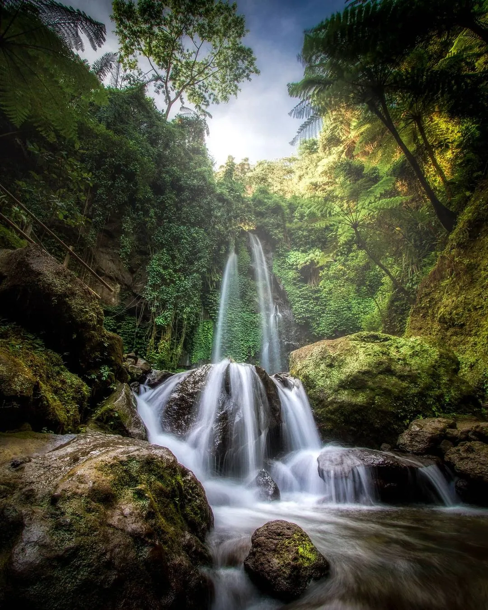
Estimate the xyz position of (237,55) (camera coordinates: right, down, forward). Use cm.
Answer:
(-43, -1621, 1677)

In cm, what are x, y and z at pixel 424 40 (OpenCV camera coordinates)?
(443, -650, 635)

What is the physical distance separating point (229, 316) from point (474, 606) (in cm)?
1261

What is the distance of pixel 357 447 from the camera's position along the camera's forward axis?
19.0 feet

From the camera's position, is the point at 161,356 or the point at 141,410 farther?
the point at 161,356

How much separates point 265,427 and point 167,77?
20432 mm

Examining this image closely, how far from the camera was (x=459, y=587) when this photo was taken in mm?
2111

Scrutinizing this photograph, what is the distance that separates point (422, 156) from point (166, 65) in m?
16.2

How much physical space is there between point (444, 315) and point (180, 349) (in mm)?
9391

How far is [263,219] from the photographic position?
60.5 ft

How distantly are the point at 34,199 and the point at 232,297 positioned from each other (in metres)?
9.51

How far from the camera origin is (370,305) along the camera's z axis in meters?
13.1

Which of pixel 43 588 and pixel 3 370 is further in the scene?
pixel 3 370

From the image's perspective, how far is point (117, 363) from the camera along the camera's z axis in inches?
207

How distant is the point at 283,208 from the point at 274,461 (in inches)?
659

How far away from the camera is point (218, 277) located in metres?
14.6

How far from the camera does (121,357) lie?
5543mm

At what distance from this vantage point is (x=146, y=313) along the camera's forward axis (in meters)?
11.6

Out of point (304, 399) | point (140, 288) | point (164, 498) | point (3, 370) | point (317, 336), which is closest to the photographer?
point (164, 498)

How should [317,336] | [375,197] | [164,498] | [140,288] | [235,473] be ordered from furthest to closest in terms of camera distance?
[317,336] → [140,288] → [375,197] → [235,473] → [164,498]

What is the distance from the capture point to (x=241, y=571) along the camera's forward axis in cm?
242

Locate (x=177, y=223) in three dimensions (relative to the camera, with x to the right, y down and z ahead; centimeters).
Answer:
(-336, -411, 1299)
